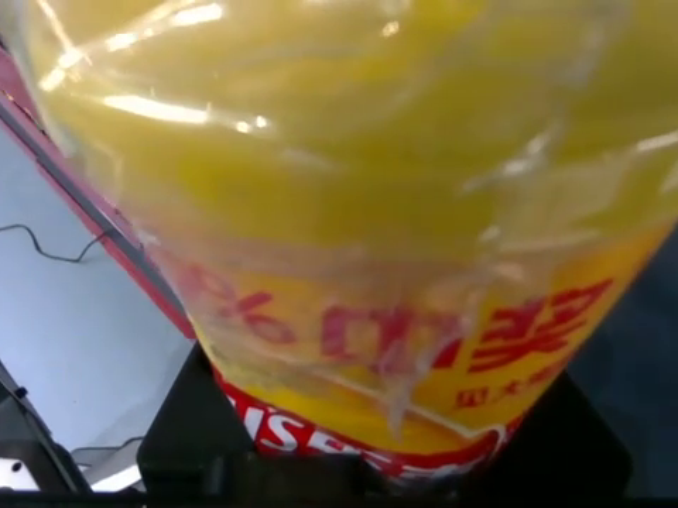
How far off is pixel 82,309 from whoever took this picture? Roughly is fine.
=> Depth: 50 in.
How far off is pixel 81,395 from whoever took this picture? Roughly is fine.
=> Depth: 46 in.
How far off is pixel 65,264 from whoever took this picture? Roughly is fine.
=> Depth: 53 in.
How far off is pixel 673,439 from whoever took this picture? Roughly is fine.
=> Depth: 9 in.
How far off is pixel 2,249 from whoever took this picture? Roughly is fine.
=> Depth: 54 in.
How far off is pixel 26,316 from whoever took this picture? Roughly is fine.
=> Depth: 50 in.
